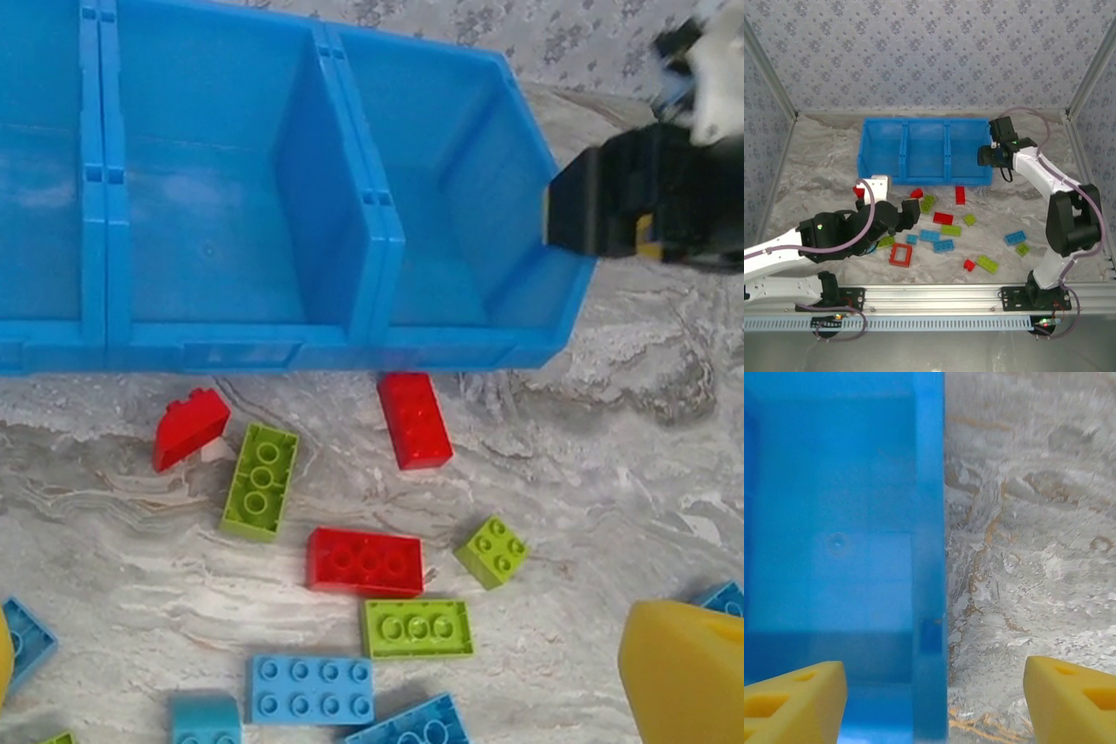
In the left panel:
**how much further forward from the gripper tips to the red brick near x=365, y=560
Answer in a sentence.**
The red brick near x=365, y=560 is 22.1 centimetres ahead.

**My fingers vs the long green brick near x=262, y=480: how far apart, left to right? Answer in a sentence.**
It comes to 3.0 centimetres to the left.

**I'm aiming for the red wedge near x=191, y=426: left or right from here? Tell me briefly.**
Easy: left.

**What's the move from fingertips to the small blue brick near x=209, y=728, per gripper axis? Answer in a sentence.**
The fingertips need to go 4.7 centimetres to the left, 19.3 centimetres down and 13.0 centimetres forward.

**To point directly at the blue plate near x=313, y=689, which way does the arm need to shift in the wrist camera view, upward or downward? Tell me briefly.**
Down.

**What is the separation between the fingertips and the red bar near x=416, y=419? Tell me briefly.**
Around 33.9 centimetres, I'd say.

